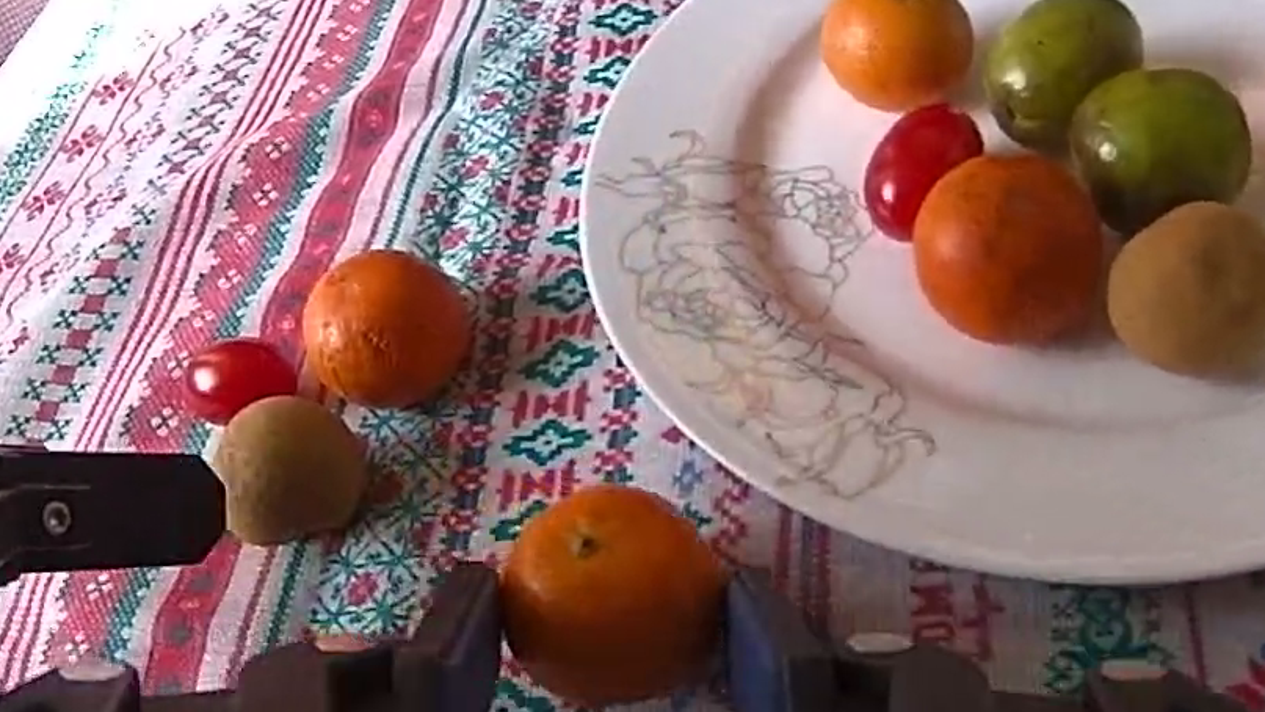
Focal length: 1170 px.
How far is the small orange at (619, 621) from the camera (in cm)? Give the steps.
Actual span ≈ 2.7 cm
Opposite edges: (598, 484), (632, 701)
Span in pixels = √((632 − 598)² + (701 − 484)²) = 220 px
Distance = focal length × actual span ÷ span in pixels = 1170 × 2.7 ÷ 220 = 14.4 cm
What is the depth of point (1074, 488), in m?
0.158
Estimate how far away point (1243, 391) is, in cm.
16.2
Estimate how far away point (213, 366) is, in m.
0.230
